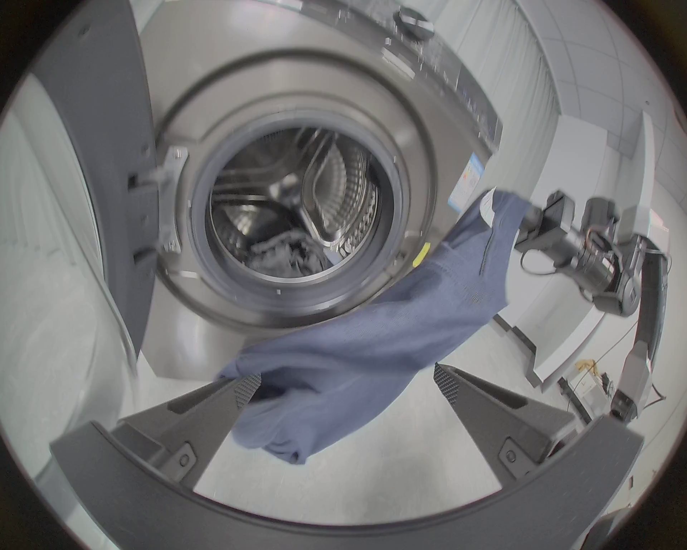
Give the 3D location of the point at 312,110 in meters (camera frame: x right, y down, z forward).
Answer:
(-0.032, -0.178, 0.158)

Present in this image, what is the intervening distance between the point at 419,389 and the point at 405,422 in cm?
18.4

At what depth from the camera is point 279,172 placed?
0.43 metres

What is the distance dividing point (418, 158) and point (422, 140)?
29 millimetres

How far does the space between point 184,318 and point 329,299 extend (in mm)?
266

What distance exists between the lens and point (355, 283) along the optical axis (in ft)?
1.18

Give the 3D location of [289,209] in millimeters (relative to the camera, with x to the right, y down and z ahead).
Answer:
(-151, -187, 503)

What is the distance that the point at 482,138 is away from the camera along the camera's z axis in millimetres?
242

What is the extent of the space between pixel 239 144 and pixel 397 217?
24.8cm

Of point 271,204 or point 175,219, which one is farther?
point 271,204

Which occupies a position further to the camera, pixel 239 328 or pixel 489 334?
pixel 489 334

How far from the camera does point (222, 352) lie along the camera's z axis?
0.33 meters

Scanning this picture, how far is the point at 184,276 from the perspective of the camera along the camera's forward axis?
0.719ft

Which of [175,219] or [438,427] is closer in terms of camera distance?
[175,219]

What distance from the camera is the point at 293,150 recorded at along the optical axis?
1.328 feet

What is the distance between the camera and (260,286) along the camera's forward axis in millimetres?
331

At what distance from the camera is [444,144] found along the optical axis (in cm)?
23.6

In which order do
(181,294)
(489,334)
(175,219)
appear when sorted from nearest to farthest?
1. (175,219)
2. (181,294)
3. (489,334)

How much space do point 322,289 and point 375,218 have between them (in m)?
0.18

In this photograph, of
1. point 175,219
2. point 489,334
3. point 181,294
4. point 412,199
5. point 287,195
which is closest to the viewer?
point 175,219

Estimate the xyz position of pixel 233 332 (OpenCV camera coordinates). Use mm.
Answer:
(-203, 107, 306)

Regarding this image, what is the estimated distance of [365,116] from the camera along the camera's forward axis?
187 mm

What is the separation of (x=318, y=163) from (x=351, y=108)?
0.30 metres
